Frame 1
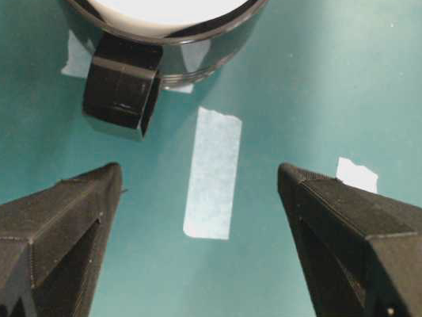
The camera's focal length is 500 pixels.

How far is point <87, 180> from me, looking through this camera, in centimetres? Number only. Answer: 12.5
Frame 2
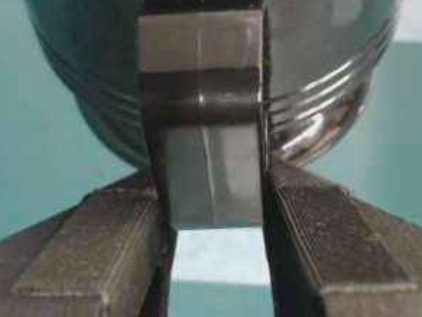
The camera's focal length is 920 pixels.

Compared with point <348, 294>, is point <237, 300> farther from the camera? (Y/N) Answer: Y
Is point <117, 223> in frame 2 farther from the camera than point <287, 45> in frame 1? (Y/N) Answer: N
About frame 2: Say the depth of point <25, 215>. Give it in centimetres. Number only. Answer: 29.0
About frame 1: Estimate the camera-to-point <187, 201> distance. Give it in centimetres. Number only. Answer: 19.1
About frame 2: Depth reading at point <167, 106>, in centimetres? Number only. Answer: 11.4
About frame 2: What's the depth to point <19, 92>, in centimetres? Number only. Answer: 30.7
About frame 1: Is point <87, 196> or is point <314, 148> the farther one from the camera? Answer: point <314, 148>
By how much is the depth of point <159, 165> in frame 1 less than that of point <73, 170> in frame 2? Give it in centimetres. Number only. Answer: 10.4
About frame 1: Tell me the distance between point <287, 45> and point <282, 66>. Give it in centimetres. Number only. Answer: 0.9
